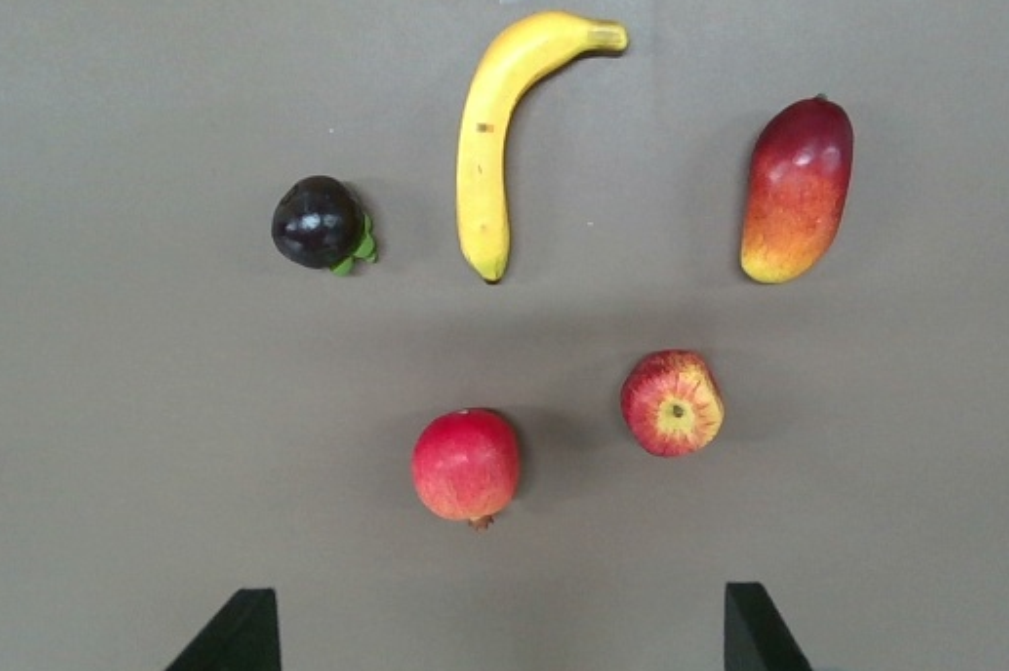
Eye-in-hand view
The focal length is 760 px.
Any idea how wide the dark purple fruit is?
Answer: The span of the dark purple fruit from edge to edge is 5.6 cm.
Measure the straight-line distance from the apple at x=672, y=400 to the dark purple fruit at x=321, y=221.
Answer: The straight-line distance between the apple at x=672, y=400 and the dark purple fruit at x=321, y=221 is 25.8 cm.
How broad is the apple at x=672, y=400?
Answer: The width across the apple at x=672, y=400 works out to 6.3 cm.
